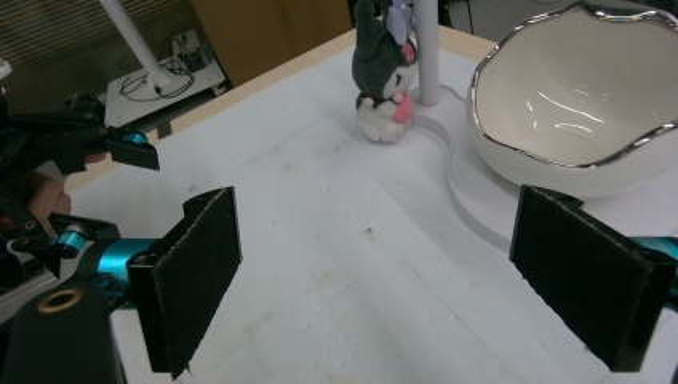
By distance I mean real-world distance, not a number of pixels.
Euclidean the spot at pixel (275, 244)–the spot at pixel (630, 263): 25.9 cm
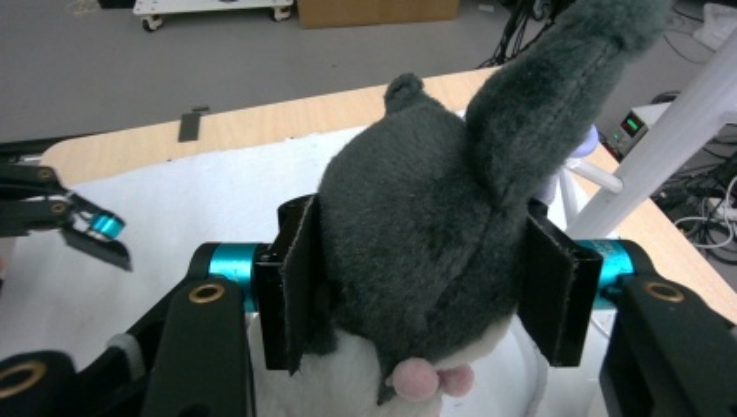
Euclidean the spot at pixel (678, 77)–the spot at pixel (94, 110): 227.4 cm
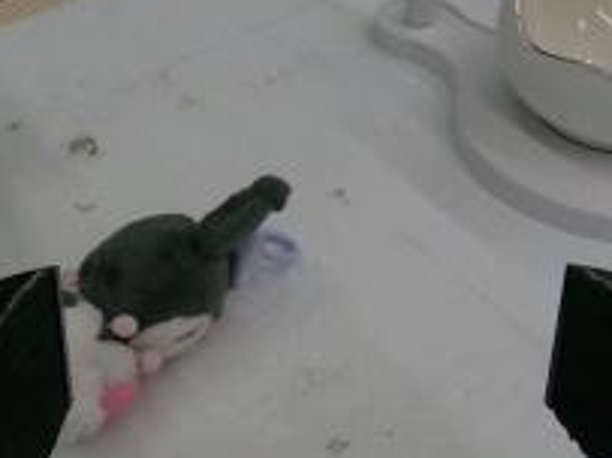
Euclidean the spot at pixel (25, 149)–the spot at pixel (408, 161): 22.4 cm
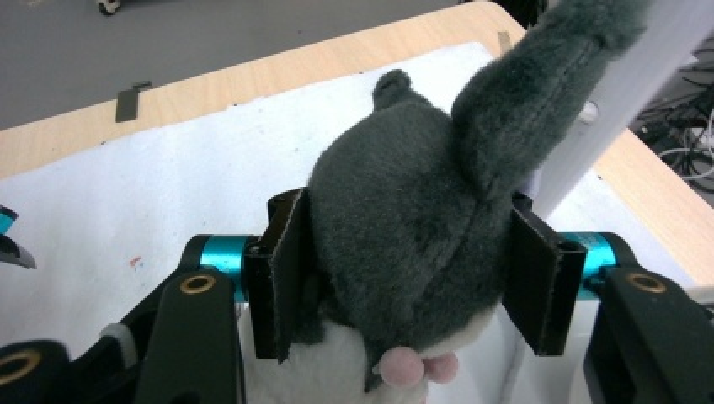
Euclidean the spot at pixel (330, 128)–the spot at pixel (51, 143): 27.9 cm
